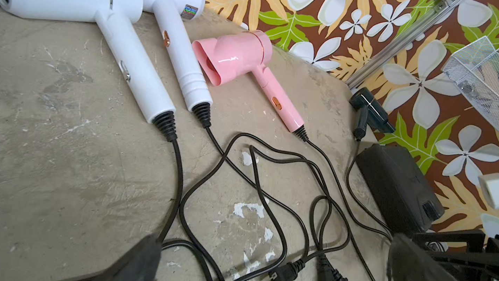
<question>If the photo were cut along a vertical line running between the illegible sticker seen at (190, 11) and the black plug seen at (285, 273), which piece would hold the illegible sticker seen at (190, 11), the right or left one?
A: left B: right</question>
<answer>A</answer>
<question>Suppose a grasp at the current spot misses the illegible sticker seen at (190, 11). Seen from the camera, which side of the illegible sticker seen at (190, 11) did the empty grasp land on, right or left?
A: left B: right</question>
<answer>B</answer>
<question>A caption banner slides in from one edge of the photo. From which edge, top or bottom, must it come to cover the illegible sticker seen at (190, 11) before the black plug seen at (285, 273)?
A: bottom B: top</question>
<answer>B</answer>
